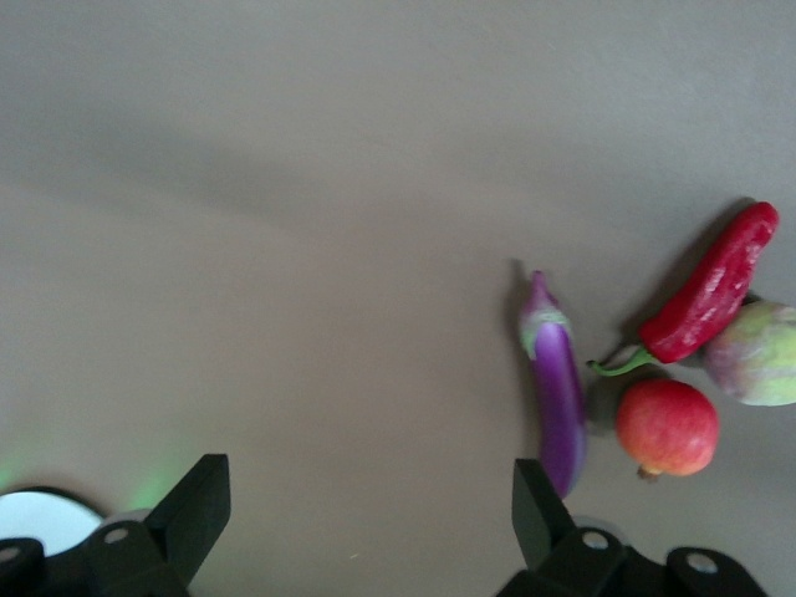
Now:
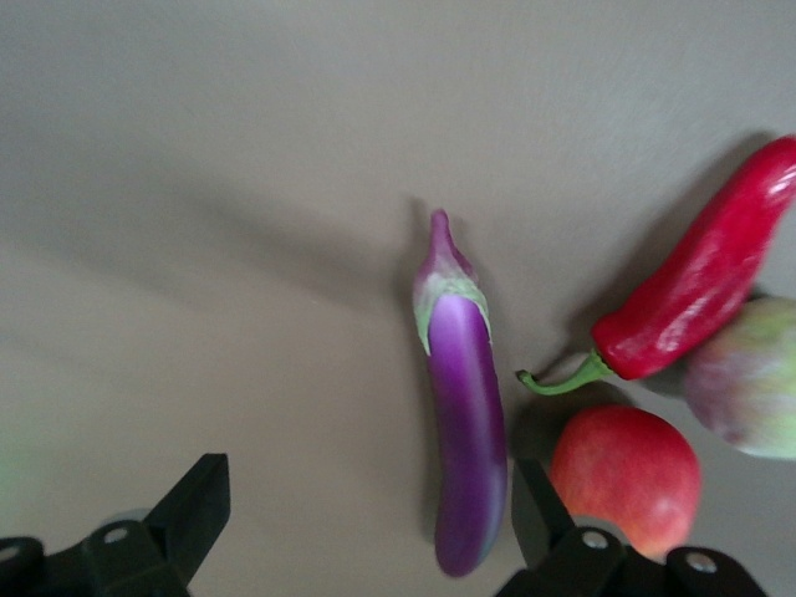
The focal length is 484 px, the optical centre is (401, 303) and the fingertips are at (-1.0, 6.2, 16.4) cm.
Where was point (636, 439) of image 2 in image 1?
[674, 402]
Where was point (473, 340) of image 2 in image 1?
[562, 349]
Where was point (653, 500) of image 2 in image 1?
[688, 439]
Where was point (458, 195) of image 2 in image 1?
[544, 256]
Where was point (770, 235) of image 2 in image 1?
[754, 266]
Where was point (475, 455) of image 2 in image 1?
[567, 421]
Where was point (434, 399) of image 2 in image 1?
[535, 385]
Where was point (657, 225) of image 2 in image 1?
[676, 262]
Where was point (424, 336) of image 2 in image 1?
[531, 349]
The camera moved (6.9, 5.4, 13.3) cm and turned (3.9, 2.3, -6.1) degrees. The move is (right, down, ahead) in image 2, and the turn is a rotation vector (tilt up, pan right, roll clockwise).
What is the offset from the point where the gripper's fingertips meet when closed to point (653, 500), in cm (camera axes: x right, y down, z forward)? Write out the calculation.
In image 1: (688, 439)
Lens distortion: small
With the camera's turn undone = (688, 439) rotated by (-3.9, -2.3, 6.1) degrees = (651, 501)
Disparity in x = 651 - 653 = -2 px, too small to triangulate
Depth ≈ 23.2 cm
Right of the camera ≈ 12.2 cm
Down from the camera ≈ 9.6 cm
From the fingertips = (right, down, depth) - fingertips = (12.2, 9.6, 23.2) - (-1.0, 6.2, 16.4) = (13.2, 3.4, 6.8) cm
Between the fingers? no
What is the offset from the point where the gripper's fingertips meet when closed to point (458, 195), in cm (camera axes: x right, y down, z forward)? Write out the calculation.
In image 1: (544, 256)
Lens distortion: small
With the camera's turn undone = (544, 256) rotated by (-3.9, -2.3, 6.1) degrees = (525, 304)
Disparity in y = 304 - 195 = 109 px
Pixels from centre = 304 - 303 = 1 px
Depth = (focal length × move down - pixels from centre × move ahead) / disparity = (484 × 5.4 - 1 × 13.3) / 109 = (2613.6 - 13.3) / 109 = 2600.3 / 109 = 23.9 cm
Right of the camera = (x - centre x) × depth / focal length = (458 - 401) × 23.9 / 484 = 2.8 cm
Down from the camera = (y - centre y) × depth / focal length = (195 - 303) × 23.9 / 484 = -5.3 cm
From the fingertips = (right, down, depth) - fingertips = (2.8, -5.3, 23.9) - (-1.0, 6.2, 16.4) = (3.8, -11.5, 7.5) cm
Between the fingers? no
